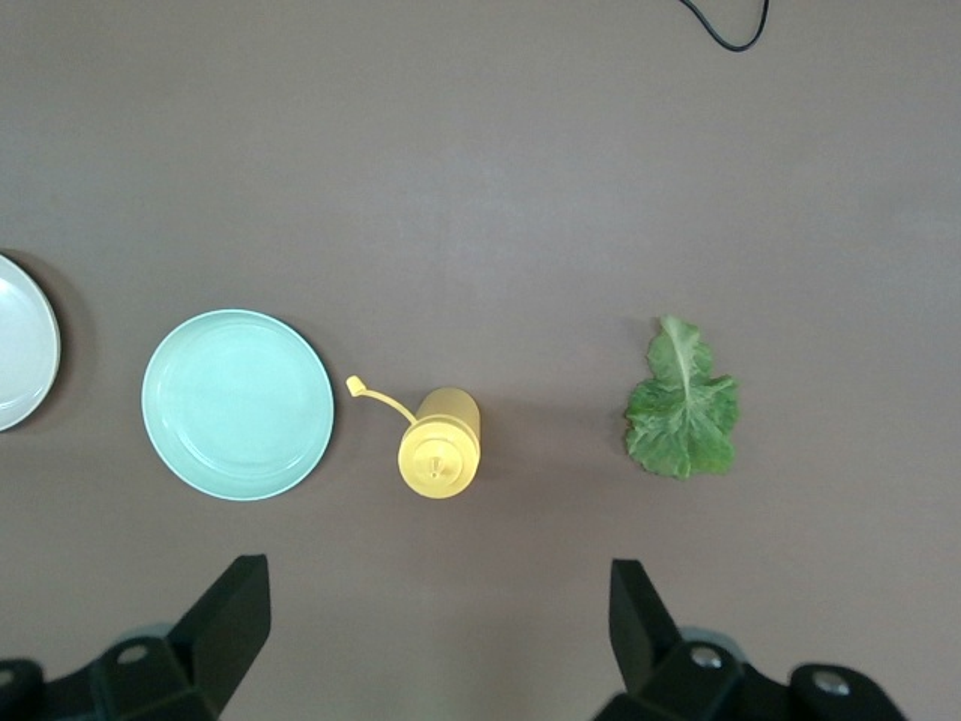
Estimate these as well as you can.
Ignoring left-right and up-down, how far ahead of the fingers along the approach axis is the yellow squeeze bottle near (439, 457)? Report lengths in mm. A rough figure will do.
~274 mm
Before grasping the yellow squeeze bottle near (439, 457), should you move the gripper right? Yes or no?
no
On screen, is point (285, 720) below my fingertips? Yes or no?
yes
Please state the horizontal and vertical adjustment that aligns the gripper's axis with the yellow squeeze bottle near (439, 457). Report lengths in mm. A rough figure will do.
left by 21 mm, then down by 44 mm
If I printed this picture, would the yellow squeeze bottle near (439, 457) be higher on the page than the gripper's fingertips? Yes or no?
yes
